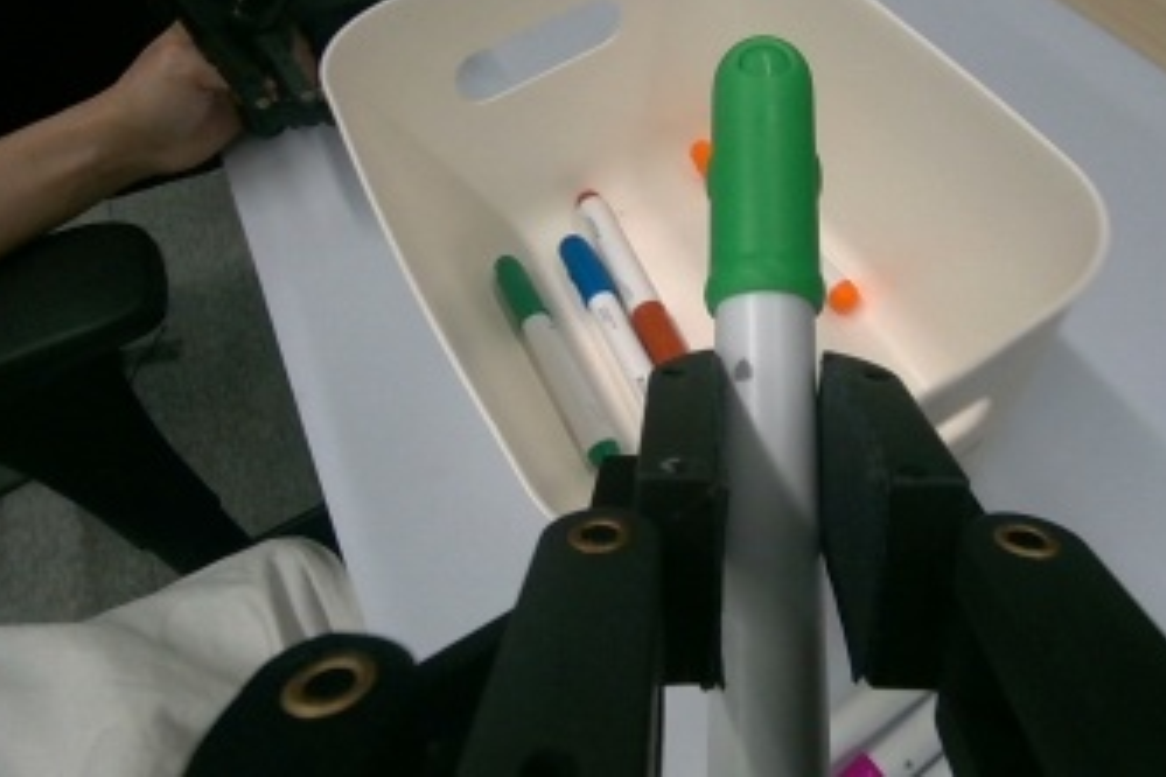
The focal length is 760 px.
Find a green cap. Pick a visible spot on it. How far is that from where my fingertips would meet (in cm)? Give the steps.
Where the fingertips would meet: pixel (753, 402), depth ≈ 11.2 cm
Green cap: pixel (761, 166), depth ≈ 11.4 cm
Forward = object depth - fingertip depth = 11.4 - 11.2 = 0.2 cm
Right of the fingertips ≈ 0.1 cm
Down from the fingertips ≈ -3.5 cm
Distance = sqrt(forward^2 + right^2 + down^2) = sqrt(0.2^2 + 0.1^2 + (-3.5)^2) = 3.5 cm
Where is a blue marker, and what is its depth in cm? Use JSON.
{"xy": [575, 253], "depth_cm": 38.9}
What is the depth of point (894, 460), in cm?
7.5
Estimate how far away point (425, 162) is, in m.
0.352
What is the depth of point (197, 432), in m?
1.212
